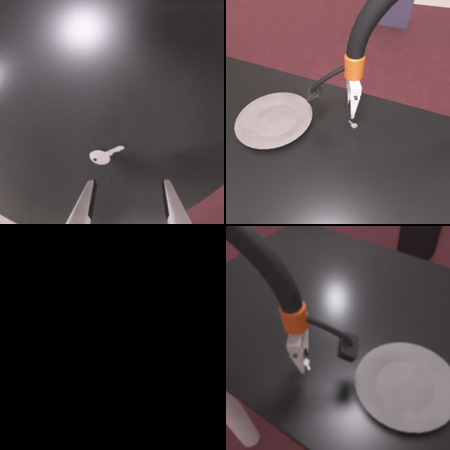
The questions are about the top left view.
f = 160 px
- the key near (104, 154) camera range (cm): 15
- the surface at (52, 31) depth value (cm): 10
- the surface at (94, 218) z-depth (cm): 24
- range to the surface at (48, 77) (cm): 12
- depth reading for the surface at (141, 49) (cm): 10
